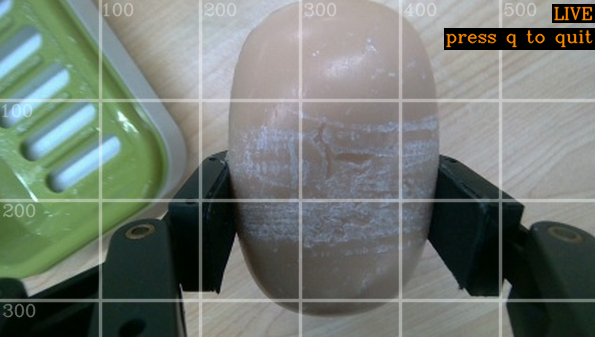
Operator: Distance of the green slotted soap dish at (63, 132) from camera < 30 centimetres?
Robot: Yes.
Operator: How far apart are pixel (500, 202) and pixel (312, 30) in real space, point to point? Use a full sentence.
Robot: The actual distance between pixel (500, 202) and pixel (312, 30) is close to 5.9 centimetres.
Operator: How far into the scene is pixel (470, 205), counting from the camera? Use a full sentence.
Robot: Pixel (470, 205) appears at a camera distance of 7.2 centimetres.
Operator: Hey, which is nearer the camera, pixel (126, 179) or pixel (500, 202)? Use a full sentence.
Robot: Comparing pixel (126, 179) with pixel (500, 202), the nearer to the camera is pixel (500, 202).
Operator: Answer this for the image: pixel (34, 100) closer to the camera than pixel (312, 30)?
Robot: No.
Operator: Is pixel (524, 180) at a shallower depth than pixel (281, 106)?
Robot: No.
